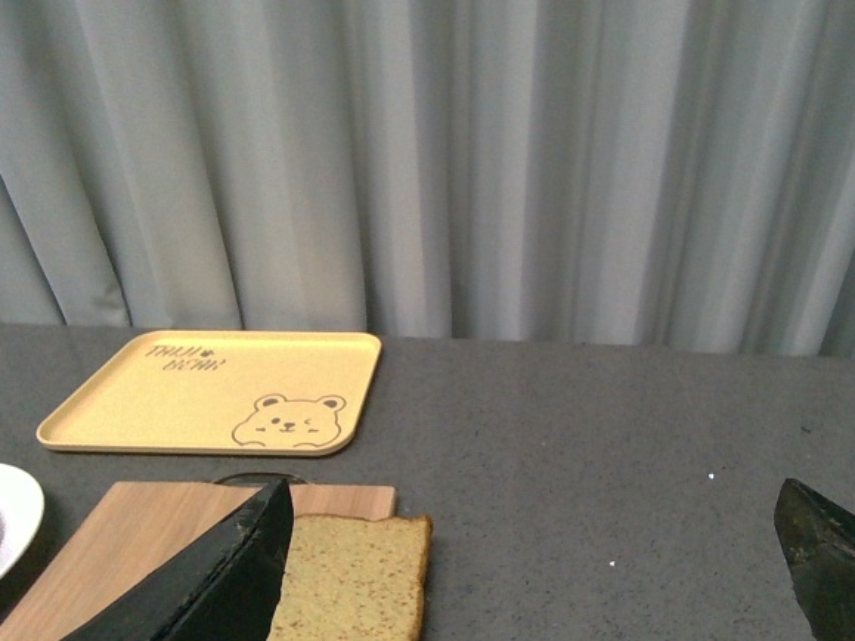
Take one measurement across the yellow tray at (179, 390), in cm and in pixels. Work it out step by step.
True size ~ 31.1 cm
Edge pixels: (78, 389), (364, 395)
Apparent size = sqrt((364 - 78)**2 + (395 - 389)**2) = 286 px
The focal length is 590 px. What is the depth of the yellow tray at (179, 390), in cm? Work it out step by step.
Distance from the camera = focal length * true size / apparent size = 590 * 31.1 / 286 = 64.2 cm
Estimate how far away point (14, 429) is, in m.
0.590
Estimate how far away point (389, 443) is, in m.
0.566
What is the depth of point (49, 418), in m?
0.583
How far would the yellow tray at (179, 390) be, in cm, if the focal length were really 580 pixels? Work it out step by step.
Distance from the camera = focal length * true size / apparent size = 580 * 31.1 / 286 = 63.1 cm
